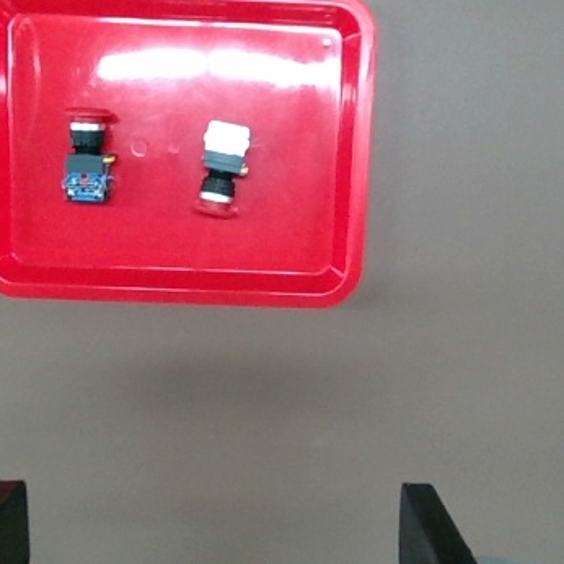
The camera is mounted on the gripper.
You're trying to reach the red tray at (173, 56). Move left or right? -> Left.
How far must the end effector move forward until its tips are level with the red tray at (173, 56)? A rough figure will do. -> About 393mm.
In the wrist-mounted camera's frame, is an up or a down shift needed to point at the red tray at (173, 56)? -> Up.
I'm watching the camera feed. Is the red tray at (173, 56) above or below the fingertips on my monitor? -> Above.
